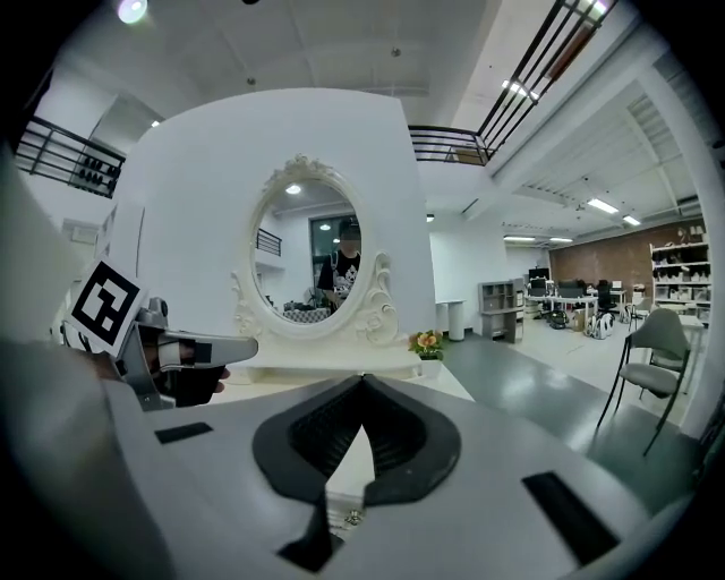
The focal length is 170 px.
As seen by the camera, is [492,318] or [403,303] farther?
[492,318]

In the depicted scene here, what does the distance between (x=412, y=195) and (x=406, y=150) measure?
9.03 inches

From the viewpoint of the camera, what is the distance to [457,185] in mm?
2186

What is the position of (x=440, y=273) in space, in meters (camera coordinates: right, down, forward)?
(1.576, -0.343, 3.346)

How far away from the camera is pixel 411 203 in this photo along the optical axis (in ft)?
1.947

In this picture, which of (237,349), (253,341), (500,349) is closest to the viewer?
(237,349)

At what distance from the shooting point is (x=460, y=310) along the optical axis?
3.095m

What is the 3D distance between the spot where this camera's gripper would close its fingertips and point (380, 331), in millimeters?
470

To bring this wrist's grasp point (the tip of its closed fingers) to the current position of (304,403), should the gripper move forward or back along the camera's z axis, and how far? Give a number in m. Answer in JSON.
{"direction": "back", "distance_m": 0.038}

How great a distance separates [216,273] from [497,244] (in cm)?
465.5

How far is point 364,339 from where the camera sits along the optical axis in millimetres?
571

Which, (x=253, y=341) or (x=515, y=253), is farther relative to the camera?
(x=515, y=253)

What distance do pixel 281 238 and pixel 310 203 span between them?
181 mm

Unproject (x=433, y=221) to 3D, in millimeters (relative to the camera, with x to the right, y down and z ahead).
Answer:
(1485, -1468, 3359)

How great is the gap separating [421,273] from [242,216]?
740 mm

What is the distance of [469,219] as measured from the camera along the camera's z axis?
10.588ft

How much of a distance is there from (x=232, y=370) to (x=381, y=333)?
0.548m

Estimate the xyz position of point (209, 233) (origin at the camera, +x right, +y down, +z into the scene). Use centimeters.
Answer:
(-67.5, -24.6, 57.7)

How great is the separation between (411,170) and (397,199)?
16.0 cm

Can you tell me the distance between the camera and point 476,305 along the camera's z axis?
10.840 ft

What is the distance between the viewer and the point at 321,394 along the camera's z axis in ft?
0.262

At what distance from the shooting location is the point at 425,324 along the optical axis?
1.957ft

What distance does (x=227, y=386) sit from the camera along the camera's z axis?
0.474m

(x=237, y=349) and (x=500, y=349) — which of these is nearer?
(x=237, y=349)

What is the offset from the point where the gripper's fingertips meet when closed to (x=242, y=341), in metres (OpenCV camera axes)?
(-0.119, 0.001, 0.047)

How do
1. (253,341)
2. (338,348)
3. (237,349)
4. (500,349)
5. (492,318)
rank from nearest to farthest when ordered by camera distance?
(237,349) → (253,341) → (338,348) → (500,349) → (492,318)

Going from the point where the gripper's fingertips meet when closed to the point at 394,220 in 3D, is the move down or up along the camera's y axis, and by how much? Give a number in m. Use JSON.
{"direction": "up", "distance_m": 0.307}
